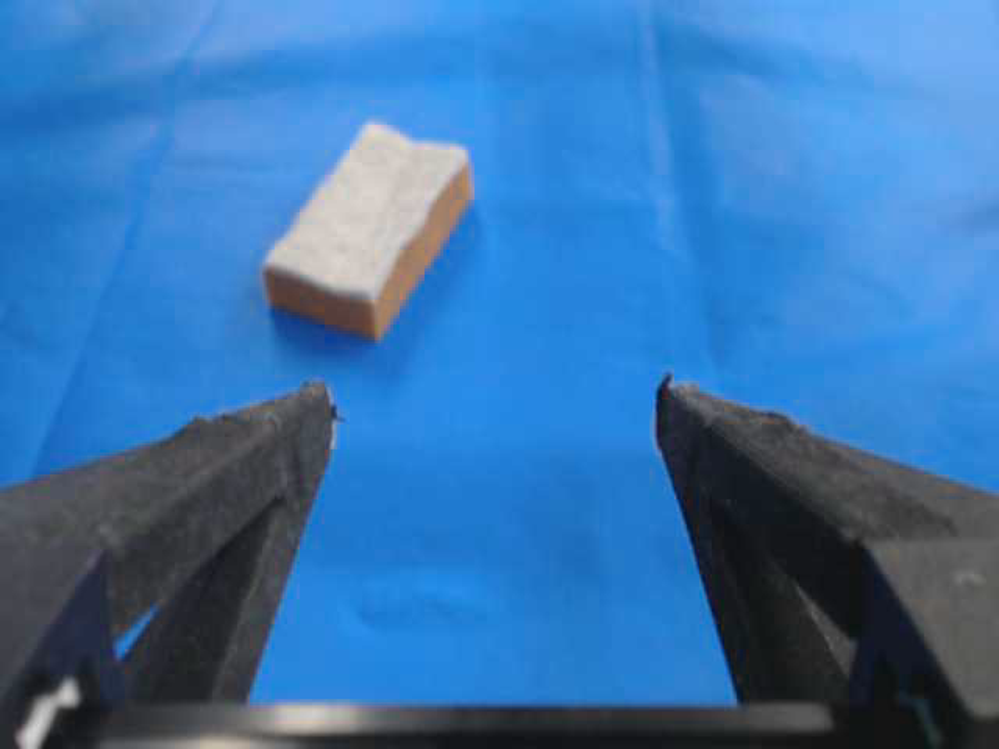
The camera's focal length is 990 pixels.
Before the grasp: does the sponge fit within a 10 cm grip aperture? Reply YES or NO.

YES

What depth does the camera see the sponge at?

44.1 cm

